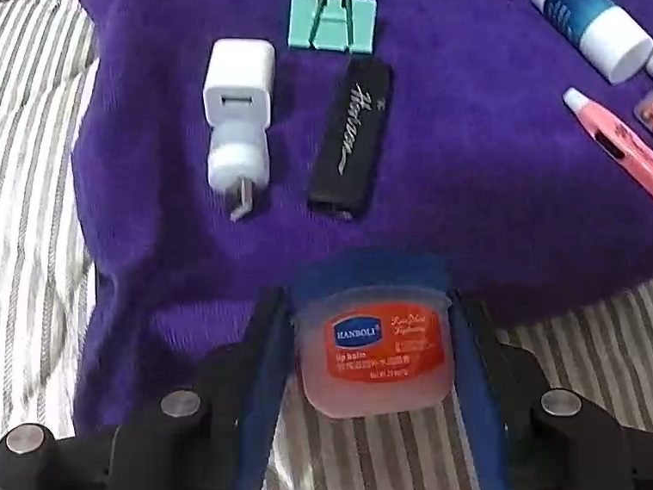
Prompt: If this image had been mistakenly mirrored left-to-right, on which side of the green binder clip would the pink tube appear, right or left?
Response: Left.

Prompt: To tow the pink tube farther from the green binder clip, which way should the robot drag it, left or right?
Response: Right.

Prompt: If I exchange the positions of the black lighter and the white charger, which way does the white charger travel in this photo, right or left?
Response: Right.

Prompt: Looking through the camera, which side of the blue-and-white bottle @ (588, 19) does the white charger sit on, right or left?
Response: Left.

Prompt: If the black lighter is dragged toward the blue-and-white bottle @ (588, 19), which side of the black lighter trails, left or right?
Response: Left.

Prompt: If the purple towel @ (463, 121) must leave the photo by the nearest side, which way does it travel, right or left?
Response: Right.

